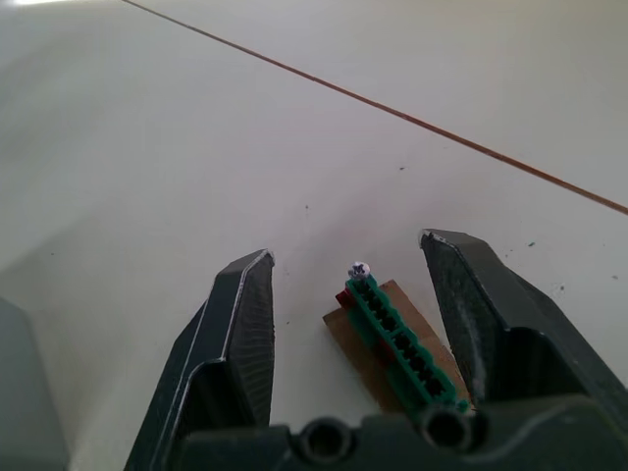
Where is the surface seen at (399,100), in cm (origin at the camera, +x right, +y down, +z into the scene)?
(4.2, -6.7, 18.9)

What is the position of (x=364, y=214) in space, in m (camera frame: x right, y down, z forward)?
(0.019, -0.008, 0.146)

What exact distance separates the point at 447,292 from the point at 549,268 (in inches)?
2.14

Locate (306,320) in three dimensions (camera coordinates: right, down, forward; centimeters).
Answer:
(-0.3, 2.8, 12.3)

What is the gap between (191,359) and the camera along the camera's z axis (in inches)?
2.52

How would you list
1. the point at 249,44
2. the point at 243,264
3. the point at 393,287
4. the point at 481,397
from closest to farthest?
the point at 481,397 < the point at 243,264 < the point at 393,287 < the point at 249,44

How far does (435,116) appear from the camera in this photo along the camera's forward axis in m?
0.18

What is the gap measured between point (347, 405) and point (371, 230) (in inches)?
2.41

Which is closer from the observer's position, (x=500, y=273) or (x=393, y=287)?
(x=500, y=273)

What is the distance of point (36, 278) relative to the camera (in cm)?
14.8

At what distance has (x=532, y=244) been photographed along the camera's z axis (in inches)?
5.20

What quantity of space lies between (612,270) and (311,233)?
10.3 centimetres

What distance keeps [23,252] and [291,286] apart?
0.383ft

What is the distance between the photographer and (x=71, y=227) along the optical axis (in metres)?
0.16

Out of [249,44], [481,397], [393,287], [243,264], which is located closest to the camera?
[481,397]

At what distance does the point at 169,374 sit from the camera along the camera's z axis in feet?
0.21

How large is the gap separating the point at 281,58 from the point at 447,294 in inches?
7.07

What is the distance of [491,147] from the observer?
16.4cm

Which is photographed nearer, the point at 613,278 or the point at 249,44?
the point at 613,278

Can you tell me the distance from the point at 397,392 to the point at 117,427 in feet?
0.27

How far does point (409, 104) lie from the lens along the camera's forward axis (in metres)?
0.19

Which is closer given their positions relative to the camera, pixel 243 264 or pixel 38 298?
pixel 243 264

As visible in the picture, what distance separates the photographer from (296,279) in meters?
0.13
